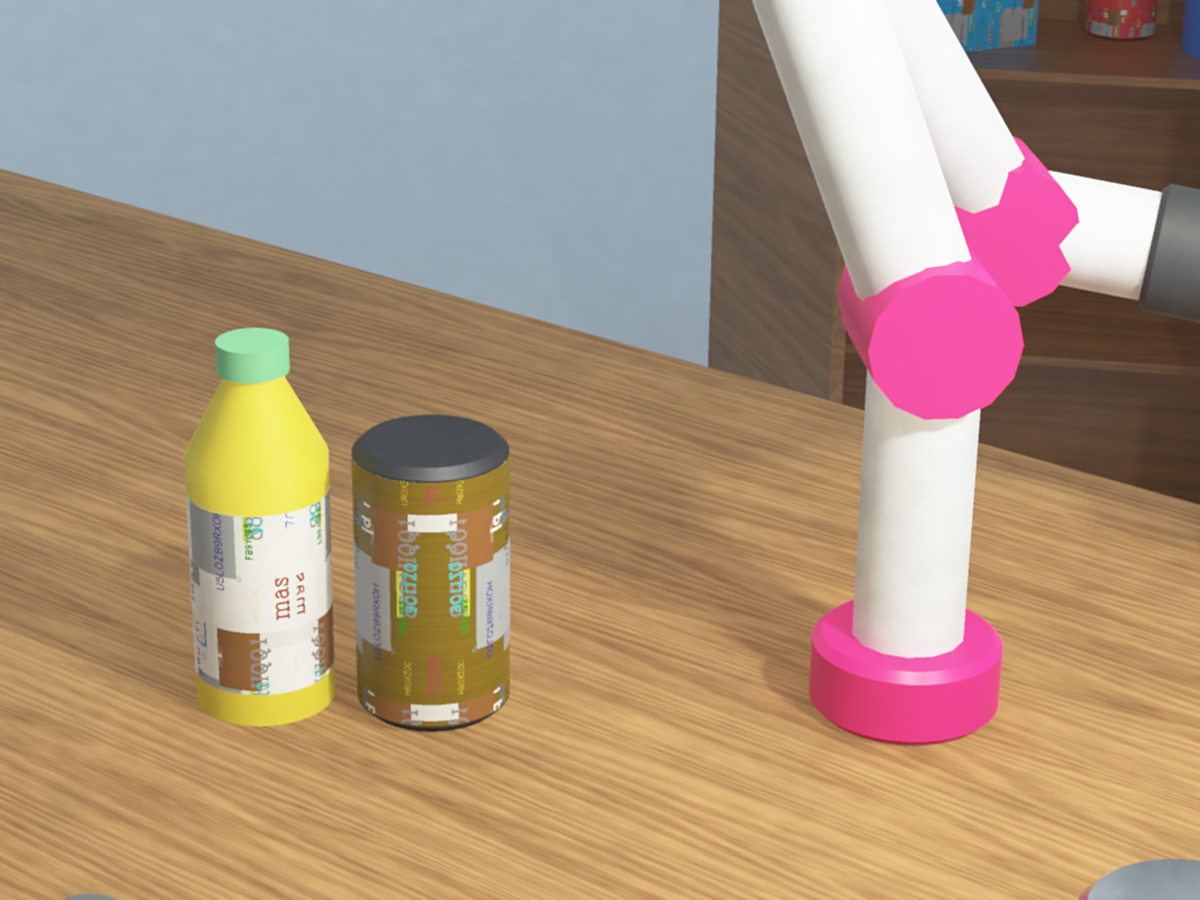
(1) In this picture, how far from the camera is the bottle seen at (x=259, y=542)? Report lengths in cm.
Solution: 109.2 cm.
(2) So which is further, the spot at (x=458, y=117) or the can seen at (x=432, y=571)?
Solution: The spot at (x=458, y=117).
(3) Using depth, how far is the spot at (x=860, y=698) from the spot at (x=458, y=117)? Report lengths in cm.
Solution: 372.8 cm.
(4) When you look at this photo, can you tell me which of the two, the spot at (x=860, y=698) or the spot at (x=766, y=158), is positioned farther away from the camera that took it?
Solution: The spot at (x=766, y=158).
